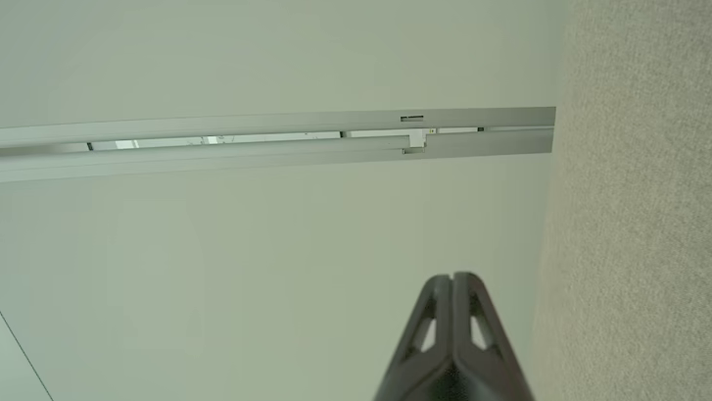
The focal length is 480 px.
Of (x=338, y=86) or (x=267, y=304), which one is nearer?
(x=338, y=86)

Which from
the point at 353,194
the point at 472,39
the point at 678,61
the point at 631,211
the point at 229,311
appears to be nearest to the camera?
the point at 678,61

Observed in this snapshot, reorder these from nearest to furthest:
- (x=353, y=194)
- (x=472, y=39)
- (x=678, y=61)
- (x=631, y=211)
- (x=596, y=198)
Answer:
1. (x=678, y=61)
2. (x=631, y=211)
3. (x=596, y=198)
4. (x=472, y=39)
5. (x=353, y=194)

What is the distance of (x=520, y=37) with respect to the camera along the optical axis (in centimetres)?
69.5

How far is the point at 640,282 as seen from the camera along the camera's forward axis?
23.4 cm

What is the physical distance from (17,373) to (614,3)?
1127 mm

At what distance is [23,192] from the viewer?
81.7cm

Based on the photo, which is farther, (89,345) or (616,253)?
(89,345)

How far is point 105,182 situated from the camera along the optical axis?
0.805 meters

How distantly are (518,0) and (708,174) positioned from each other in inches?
22.44

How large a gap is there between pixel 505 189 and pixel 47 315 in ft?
2.696

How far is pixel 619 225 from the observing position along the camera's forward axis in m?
0.261

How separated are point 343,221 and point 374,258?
3.47 inches

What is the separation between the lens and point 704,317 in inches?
7.10

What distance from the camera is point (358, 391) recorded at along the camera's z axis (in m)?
0.968

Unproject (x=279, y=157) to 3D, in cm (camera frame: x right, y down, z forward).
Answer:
(-11.3, -6.4, 77.8)

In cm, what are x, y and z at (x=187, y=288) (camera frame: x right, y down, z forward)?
(-28.6, 15.4, 87.7)

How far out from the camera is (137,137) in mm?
779

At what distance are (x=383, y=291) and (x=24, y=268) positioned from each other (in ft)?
1.946

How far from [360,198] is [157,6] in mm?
382

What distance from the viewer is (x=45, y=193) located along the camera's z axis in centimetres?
81.7

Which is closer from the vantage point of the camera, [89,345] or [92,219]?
[92,219]

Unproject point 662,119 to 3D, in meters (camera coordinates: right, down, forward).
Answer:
(0.146, -0.040, 0.216)
